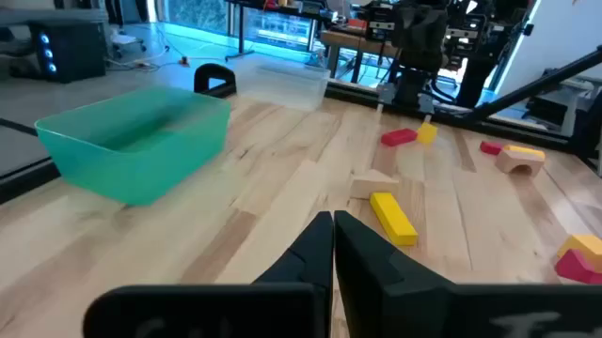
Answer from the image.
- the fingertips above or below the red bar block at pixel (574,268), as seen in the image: above
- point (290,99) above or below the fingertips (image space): above
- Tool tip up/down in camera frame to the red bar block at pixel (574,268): down
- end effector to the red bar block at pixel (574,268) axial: 6 inches
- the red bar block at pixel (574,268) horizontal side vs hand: right
